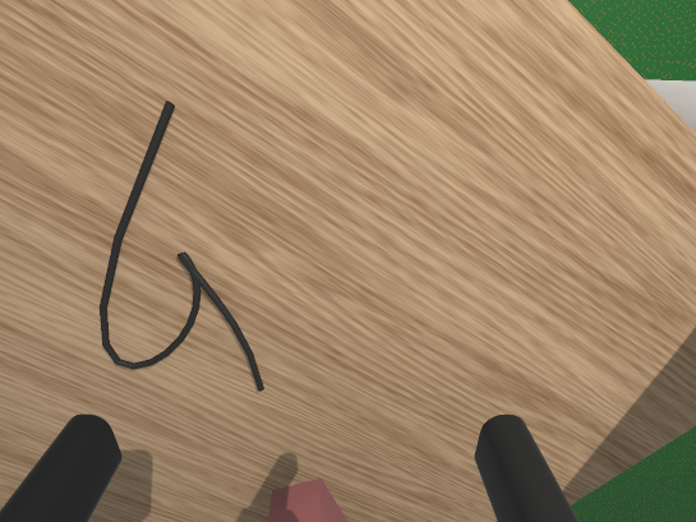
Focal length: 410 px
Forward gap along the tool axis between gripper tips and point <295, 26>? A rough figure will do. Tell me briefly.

Around 0.12 metres to go.

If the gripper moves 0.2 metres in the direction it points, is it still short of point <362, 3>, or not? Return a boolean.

false

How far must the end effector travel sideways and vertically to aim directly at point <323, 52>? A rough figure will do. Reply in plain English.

0.00 metres to the right and 0.09 metres up to line up with point <323, 52>.

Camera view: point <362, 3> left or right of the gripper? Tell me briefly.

Right!

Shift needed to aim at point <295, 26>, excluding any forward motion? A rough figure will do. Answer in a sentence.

Shift it 0.01 metres to the left and 0.10 metres up.

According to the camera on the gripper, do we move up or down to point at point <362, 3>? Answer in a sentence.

Camera frame says up.

